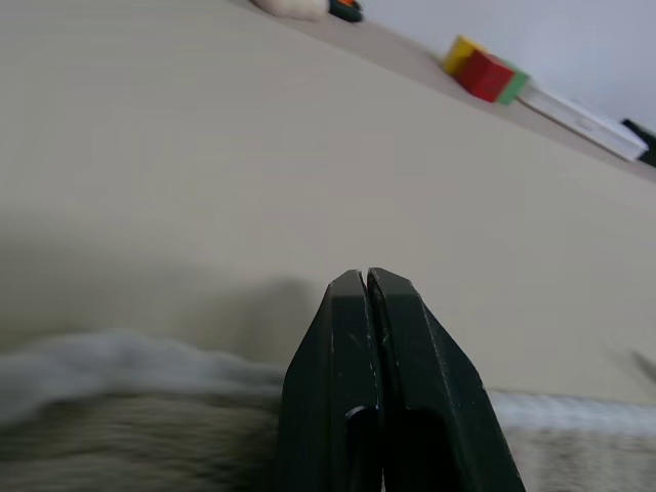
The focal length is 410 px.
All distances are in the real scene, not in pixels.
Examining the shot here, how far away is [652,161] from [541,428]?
74.4cm

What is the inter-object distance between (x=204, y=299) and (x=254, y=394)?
0.101 feet

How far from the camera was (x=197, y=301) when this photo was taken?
0.10m

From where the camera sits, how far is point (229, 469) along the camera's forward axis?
0.07 meters

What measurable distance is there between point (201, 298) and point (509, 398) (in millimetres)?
83

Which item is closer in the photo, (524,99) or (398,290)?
(398,290)

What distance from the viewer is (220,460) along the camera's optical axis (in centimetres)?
6.6

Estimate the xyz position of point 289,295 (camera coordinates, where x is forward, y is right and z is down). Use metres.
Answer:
(0.110, -0.010, 0.013)

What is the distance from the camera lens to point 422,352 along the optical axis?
6.4 cm

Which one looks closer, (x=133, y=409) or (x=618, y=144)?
(x=133, y=409)

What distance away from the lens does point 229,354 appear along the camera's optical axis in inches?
3.42

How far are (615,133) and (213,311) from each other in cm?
65.9

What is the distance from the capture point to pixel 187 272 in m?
0.10

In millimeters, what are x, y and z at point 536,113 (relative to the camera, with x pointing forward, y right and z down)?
(560, 294, -187)

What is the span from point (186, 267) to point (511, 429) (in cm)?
9.0

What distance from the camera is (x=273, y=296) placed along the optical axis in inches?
4.24

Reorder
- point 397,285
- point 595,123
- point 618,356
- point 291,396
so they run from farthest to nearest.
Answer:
1. point 595,123
2. point 618,356
3. point 397,285
4. point 291,396

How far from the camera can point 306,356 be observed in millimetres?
67

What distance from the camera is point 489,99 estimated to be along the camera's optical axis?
46.8 cm

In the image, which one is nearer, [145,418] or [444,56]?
[145,418]

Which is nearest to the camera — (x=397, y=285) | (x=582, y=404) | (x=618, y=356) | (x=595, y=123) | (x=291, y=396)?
(x=291, y=396)

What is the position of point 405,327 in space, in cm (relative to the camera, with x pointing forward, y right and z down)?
(6.8, 1.3, 1.4)

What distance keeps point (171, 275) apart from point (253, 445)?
48 mm
